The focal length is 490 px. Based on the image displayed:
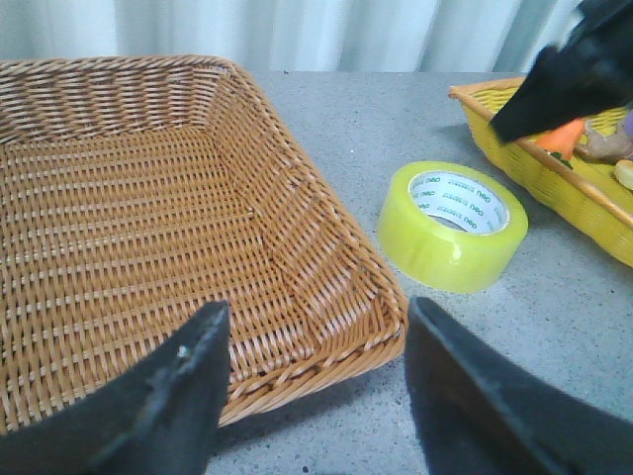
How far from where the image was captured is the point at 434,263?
35.9 centimetres

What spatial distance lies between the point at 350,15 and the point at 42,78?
0.375m

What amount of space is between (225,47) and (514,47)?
449 mm

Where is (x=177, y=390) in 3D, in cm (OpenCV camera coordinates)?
(-2.0, 2.5, 7.2)

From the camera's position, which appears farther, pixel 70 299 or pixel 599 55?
pixel 70 299

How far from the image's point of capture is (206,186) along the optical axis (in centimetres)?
38.7

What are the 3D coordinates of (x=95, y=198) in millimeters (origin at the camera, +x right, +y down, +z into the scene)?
(-161, -14, 357)

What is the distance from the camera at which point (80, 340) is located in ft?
0.888

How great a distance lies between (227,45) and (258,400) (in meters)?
0.481

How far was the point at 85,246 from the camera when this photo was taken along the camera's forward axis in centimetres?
32.1

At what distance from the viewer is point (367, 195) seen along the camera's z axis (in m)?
0.446

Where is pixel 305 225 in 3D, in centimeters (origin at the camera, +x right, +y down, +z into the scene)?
(-0.8, 0.5, 32.7)

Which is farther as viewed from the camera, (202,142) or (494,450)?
(202,142)

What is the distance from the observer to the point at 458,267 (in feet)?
1.158

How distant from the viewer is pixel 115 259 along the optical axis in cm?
31.7

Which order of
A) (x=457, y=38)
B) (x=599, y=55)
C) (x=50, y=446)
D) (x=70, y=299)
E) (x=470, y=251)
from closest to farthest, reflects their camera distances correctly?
(x=50, y=446), (x=599, y=55), (x=70, y=299), (x=470, y=251), (x=457, y=38)

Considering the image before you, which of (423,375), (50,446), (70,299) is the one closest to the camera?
(50,446)

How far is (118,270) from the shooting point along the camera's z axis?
1.019ft

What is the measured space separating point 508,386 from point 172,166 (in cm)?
36.1

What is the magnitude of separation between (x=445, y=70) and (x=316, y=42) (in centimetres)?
23.5

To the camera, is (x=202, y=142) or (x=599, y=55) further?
(x=202, y=142)

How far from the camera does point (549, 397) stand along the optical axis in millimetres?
70

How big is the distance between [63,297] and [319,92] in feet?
1.263
